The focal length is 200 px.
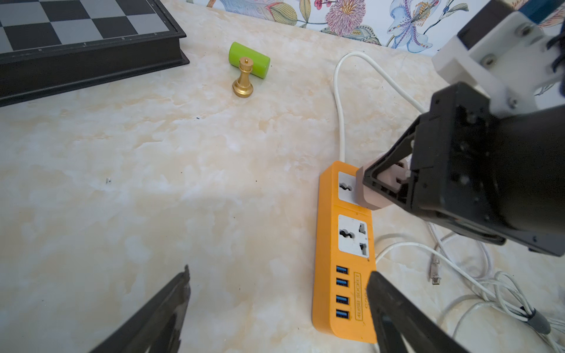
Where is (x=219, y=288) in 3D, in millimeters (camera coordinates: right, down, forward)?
(-53, 96, 174)

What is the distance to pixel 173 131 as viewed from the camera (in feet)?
0.76

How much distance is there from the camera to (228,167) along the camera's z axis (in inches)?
9.01

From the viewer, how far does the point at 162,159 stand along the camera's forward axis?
0.21m

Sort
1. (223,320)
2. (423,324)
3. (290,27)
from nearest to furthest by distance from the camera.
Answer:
(423,324) < (223,320) < (290,27)

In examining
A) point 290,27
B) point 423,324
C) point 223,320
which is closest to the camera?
point 423,324

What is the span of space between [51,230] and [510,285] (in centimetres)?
50.5

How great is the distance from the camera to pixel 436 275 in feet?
0.74

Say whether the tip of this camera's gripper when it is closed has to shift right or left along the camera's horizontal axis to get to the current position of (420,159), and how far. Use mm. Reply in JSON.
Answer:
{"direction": "right", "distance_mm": 77}

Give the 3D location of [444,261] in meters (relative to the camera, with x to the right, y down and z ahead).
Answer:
(0.207, 0.106, 0.248)

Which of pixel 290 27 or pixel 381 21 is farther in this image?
pixel 381 21

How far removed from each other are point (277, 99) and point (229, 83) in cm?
7.3

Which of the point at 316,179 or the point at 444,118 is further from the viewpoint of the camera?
the point at 316,179

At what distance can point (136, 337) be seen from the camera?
6.1cm

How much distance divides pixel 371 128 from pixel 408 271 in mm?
203

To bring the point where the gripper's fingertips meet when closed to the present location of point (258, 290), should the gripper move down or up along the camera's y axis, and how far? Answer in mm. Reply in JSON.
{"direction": "down", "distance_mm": 51}

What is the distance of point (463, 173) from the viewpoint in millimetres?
96

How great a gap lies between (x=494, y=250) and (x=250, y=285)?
344 mm

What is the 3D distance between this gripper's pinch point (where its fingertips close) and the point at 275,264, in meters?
0.10

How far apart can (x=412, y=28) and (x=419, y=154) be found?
576 mm

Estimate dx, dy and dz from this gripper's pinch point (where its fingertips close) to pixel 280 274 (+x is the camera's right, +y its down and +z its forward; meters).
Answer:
(0.001, 0.042, 0.096)

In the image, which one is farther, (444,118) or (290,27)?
(290,27)

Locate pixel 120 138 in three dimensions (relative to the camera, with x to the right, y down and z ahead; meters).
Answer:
(-0.169, -0.033, 0.210)

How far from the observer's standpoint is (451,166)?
0.311 ft

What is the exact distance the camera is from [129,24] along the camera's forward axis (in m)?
0.24

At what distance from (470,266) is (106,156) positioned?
0.44m

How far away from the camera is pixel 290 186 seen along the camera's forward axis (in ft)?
0.78
